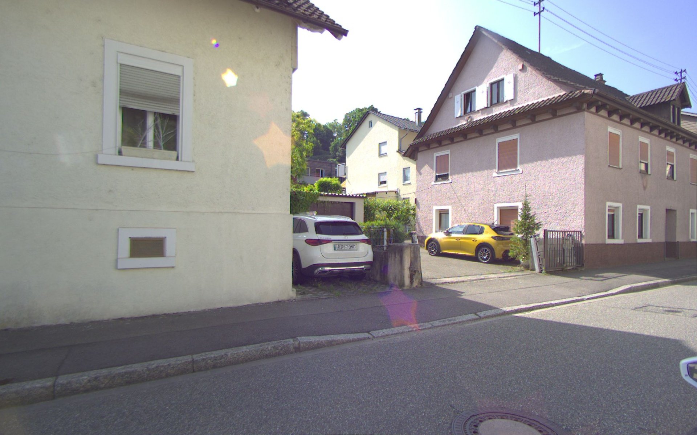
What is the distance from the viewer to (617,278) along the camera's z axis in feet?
32.9

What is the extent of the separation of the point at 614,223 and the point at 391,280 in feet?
34.7

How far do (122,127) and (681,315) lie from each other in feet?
33.1

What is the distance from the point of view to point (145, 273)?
5666mm

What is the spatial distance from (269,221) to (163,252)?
1.82 m

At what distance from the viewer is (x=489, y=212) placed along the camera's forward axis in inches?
602

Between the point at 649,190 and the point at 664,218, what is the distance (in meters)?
2.65

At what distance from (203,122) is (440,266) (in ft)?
26.5

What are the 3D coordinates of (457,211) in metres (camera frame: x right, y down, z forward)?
(5.00, -0.39, 16.83)

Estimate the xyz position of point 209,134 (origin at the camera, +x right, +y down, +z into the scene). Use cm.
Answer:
(-245, -143, 617)

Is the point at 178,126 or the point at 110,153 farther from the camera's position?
the point at 178,126

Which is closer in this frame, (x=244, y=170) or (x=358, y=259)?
(x=244, y=170)

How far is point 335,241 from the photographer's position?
816 cm

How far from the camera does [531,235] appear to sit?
13740 millimetres

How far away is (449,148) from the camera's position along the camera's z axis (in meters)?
17.2

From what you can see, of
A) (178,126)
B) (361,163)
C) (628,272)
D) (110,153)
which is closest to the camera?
(110,153)

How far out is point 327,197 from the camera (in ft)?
49.4

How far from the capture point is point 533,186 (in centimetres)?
1366

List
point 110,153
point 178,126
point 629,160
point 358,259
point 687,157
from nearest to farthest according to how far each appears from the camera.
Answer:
point 110,153
point 178,126
point 358,259
point 629,160
point 687,157

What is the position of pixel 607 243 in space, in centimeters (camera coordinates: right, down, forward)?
(950, 84, 1326)

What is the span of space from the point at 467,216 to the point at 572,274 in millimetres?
6152

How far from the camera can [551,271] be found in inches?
432
